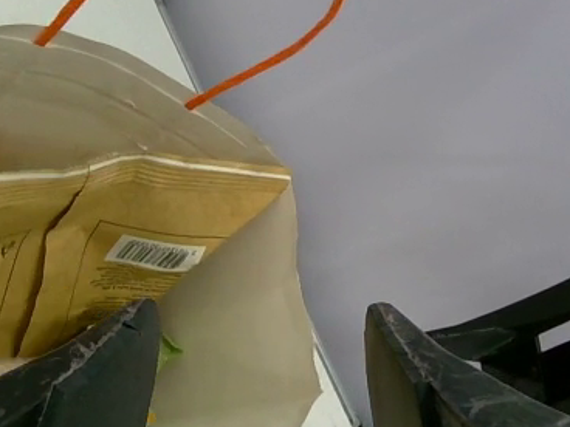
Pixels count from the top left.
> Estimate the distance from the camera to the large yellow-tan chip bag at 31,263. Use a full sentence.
Relative to the camera, the large yellow-tan chip bag at 31,263 sits at a depth of 25.4 cm.
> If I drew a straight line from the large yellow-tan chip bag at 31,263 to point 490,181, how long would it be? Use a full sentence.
The distance of the large yellow-tan chip bag at 31,263 from point 490,181 is about 51.2 cm.
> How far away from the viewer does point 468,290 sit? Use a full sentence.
Relative to the camera, point 468,290 sits at a depth of 69.5 cm.
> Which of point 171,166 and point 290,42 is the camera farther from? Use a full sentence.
Of point 171,166 and point 290,42, the one with the larger depth is point 290,42.
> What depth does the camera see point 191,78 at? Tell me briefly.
Looking through the camera, point 191,78 is about 72.6 cm away.
